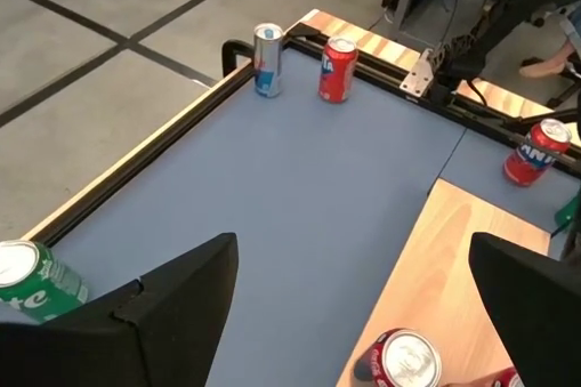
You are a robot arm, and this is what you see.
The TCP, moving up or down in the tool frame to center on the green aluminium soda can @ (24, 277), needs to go 15.8 cm down.
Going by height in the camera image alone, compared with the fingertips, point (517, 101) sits higher.
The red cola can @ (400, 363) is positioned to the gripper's right.
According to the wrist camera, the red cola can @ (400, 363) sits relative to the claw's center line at 20.7 cm down.
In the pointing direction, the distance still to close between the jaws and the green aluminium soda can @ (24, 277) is 21.6 cm.
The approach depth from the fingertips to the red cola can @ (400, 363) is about 15.8 cm.
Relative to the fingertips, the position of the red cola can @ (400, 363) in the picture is lower.
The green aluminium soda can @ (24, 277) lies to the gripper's left.
